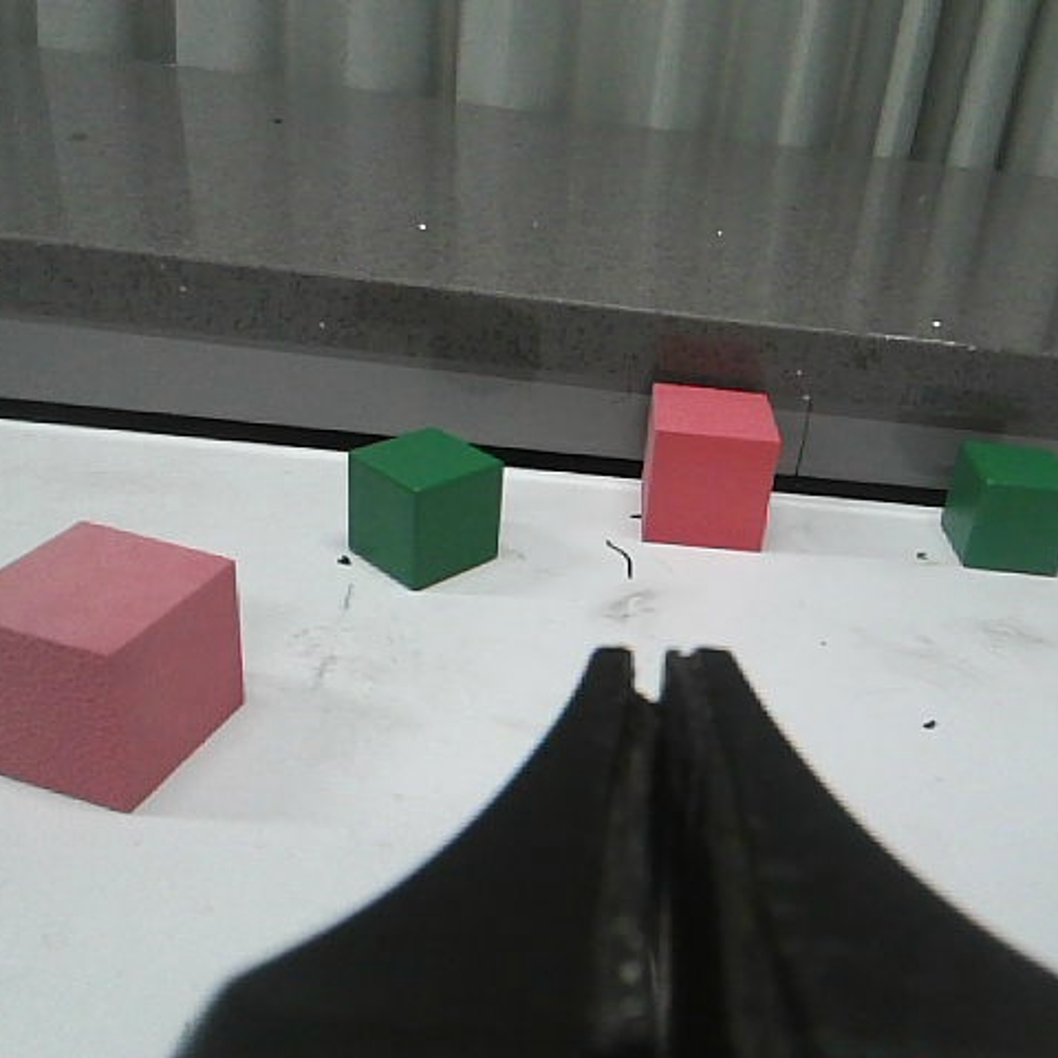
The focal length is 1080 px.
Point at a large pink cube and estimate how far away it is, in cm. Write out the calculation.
Position in the image: (106, 633)
Endpoints: (104, 527), (104, 805)
Size in pixels = 805 - 527 = 278 px
Actual size ≈ 9.0 cm
Distance from the camera = focal length × actual size / size in pixels = 1080 × 9.0 / 278 = 35.0 cm
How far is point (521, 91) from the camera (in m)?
1.10
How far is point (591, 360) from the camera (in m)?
0.56
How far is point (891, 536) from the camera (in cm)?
56.6
